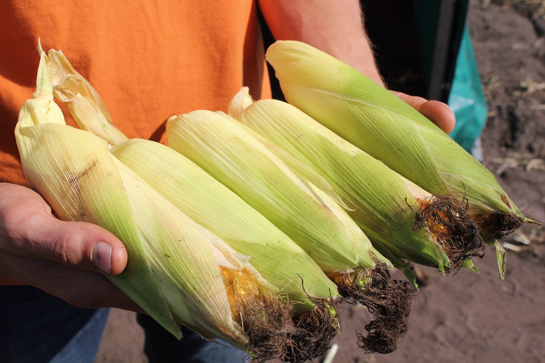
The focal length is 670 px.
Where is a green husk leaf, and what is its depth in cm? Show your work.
Location: (85, 189)
Endpoints: (28, 100), (179, 336)
Span in the image = sqrt((179 - 28)^2 + (336 - 100)^2) = 280 px
Physical span ≈ 19.5 cm
Depth = focal length * physical span / span in the image = 670 * 19.5 / 280 = 46.7 cm
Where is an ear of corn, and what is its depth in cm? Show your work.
Location: (236, 233)
Endpoints: (51, 49), (328, 346)
Span in the image = sqrt((328 - 51)^2 + (346 - 49)^2) = 406 px
Physical span ≈ 28.0 cm
Depth = focal length * physical span / span in the image = 670 * 28.0 / 406 = 46.2 cm
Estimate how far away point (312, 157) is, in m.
0.513
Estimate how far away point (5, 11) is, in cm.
50.5
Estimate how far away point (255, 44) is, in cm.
65.2
